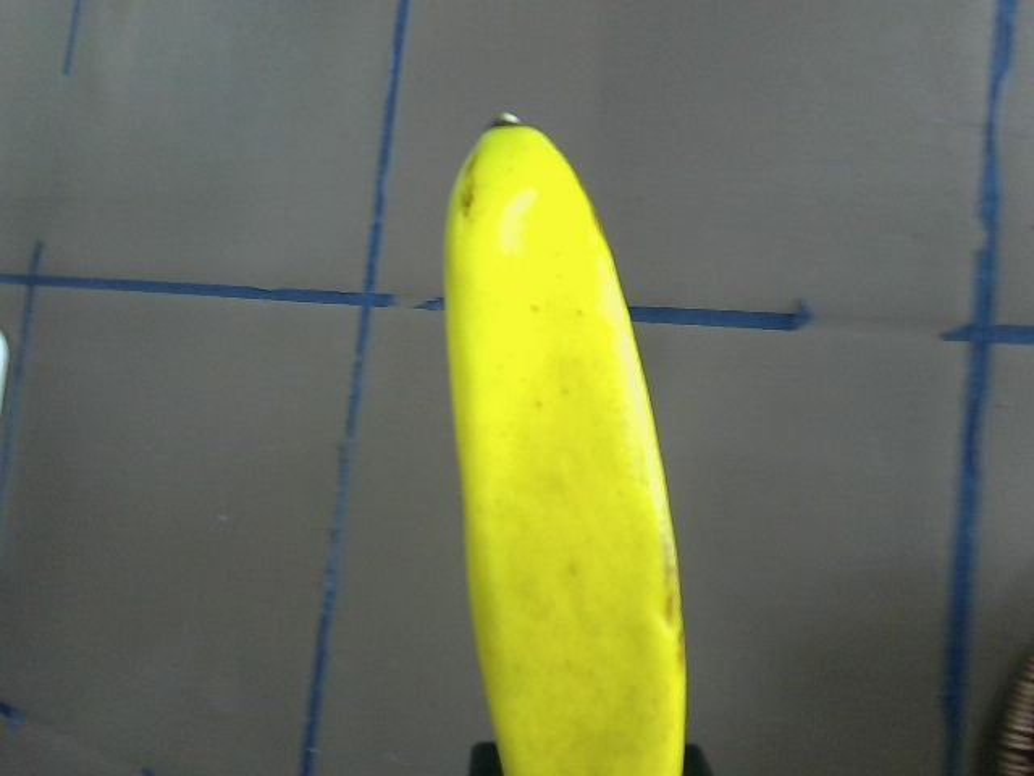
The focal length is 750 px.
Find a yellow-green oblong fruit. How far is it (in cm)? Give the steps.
Location: (572, 574)
Endpoints: (459, 459), (655, 441)
Apparent size = √((655 - 459)² + (459 - 441)²) = 197 px
Real size ≈ 3.4 cm
Depth = focal length × real size / apparent size = 750 × 3.4 / 197 = 12.9 cm
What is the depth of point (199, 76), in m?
0.660
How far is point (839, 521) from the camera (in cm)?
41.2
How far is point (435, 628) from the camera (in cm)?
50.8
